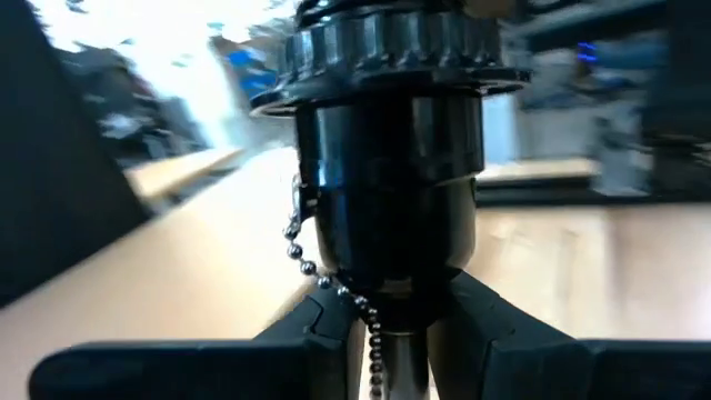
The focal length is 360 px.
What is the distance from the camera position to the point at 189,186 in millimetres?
1327

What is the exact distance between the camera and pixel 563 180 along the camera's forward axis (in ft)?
1.82

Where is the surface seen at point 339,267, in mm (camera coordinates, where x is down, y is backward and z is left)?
(14, -78, 4)

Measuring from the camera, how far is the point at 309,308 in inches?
2.75

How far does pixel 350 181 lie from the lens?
7.3cm

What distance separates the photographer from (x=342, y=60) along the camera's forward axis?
6.8 centimetres

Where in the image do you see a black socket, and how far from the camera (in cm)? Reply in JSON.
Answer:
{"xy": [389, 156], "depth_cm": 7.1}

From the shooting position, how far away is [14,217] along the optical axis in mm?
851

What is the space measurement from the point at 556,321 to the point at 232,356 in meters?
0.40

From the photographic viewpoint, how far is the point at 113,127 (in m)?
2.38

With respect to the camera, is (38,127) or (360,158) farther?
(38,127)

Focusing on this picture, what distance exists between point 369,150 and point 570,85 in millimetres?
3677

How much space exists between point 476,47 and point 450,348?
60 mm

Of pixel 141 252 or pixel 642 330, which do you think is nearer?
pixel 642 330

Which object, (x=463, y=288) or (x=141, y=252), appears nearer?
(x=463, y=288)

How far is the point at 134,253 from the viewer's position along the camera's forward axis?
0.91 meters

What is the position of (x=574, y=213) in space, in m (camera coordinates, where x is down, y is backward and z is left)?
(0.016, -0.507, -0.307)

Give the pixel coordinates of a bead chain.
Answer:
(324, 282)

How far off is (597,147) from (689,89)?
204 mm
